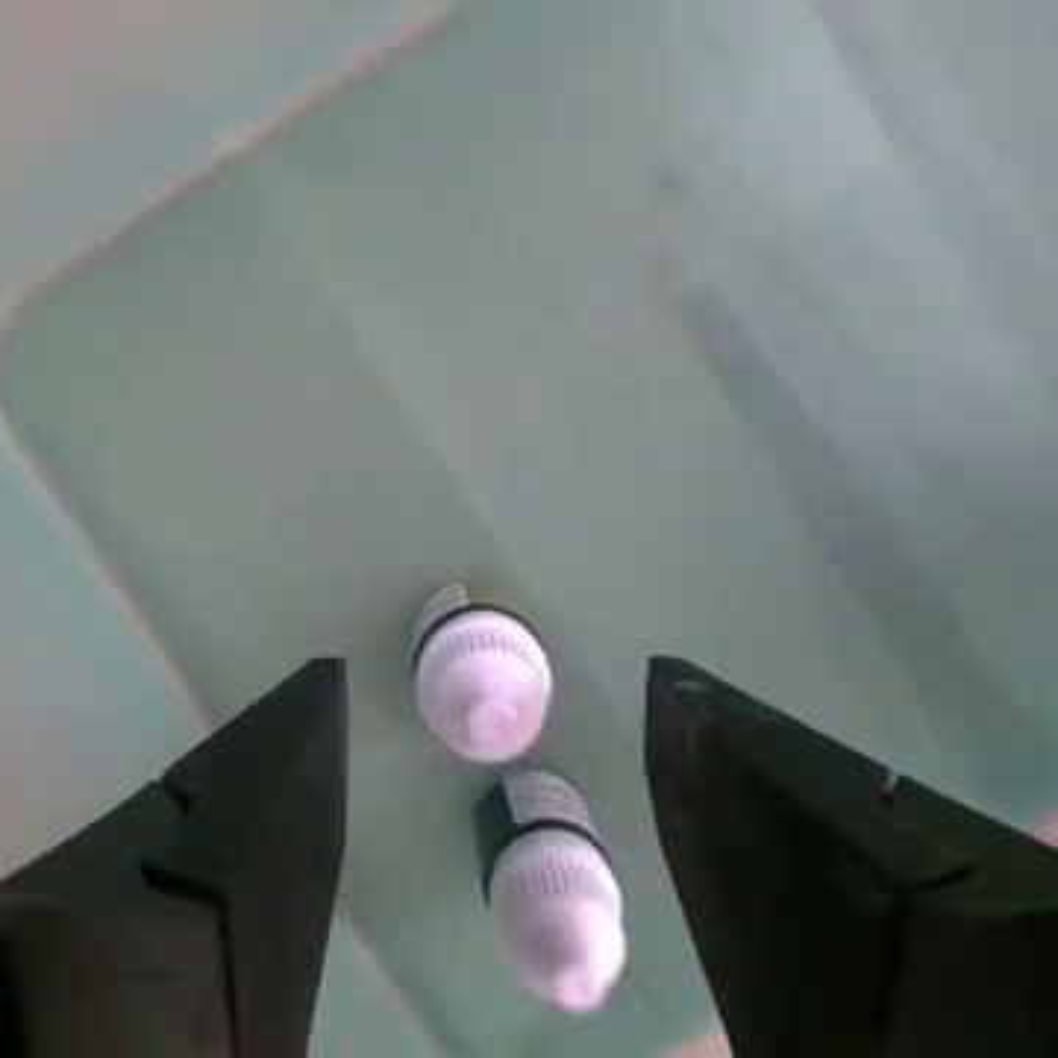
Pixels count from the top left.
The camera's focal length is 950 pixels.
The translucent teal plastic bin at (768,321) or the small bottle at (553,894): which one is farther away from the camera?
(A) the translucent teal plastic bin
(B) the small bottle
A
